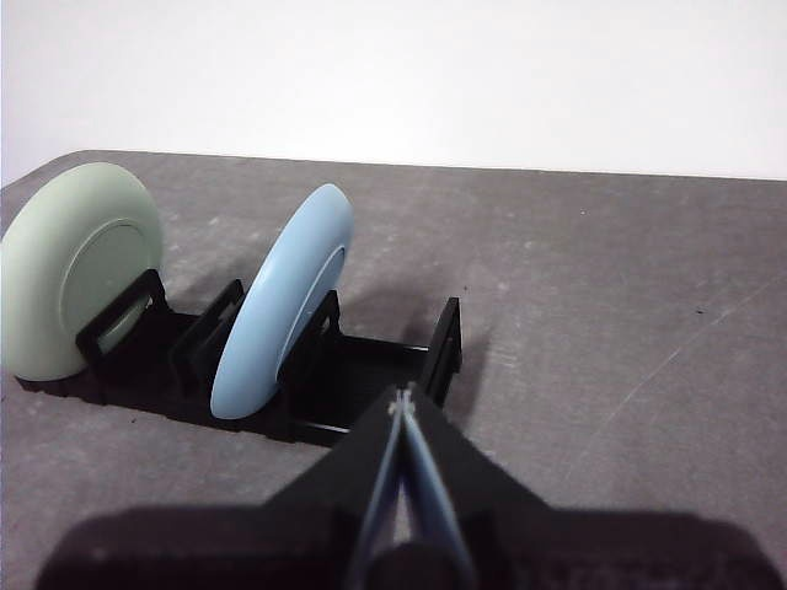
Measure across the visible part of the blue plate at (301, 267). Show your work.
True size ≈ 18.2 cm
Opposite edges: (218, 417), (344, 194)
Size in pixels = √((344 - 218)² + (417 - 194)²) = 256 px
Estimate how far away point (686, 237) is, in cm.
62.1
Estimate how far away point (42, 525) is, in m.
0.409
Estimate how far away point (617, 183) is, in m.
0.735
